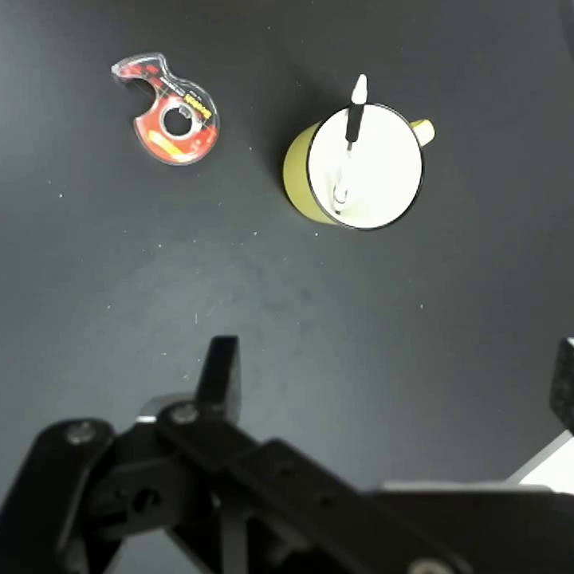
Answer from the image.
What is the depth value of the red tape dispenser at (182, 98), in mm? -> Its depth is about 462 mm.
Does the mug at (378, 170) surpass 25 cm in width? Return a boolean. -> False
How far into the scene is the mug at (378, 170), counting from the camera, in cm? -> Maybe 45.0 cm.
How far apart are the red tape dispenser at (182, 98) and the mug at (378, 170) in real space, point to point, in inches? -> Looks like 6.5 in.
